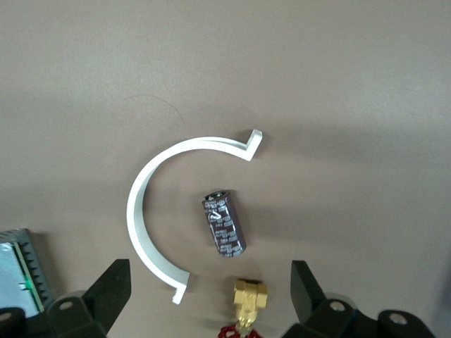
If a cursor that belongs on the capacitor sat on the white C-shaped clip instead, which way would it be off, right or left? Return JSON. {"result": "left"}
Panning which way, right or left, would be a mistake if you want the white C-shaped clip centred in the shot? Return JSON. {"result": "right"}
